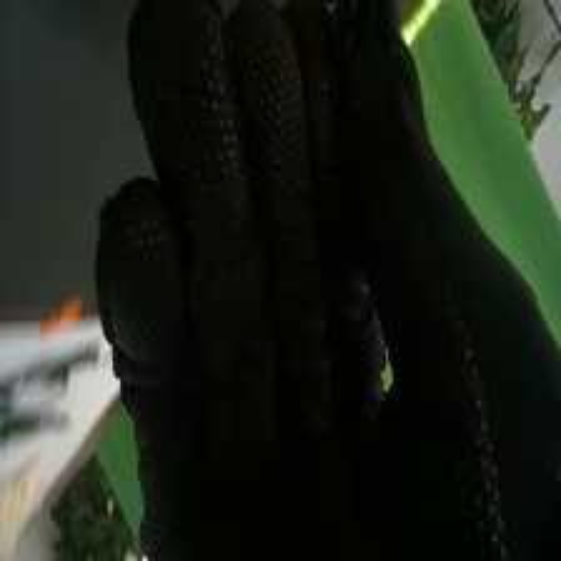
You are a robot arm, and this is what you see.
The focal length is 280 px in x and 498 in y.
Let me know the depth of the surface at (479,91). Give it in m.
Roughly 1.187 metres

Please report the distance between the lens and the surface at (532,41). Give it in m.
Roughly 2.312 metres

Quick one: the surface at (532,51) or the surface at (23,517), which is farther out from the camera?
The surface at (532,51)

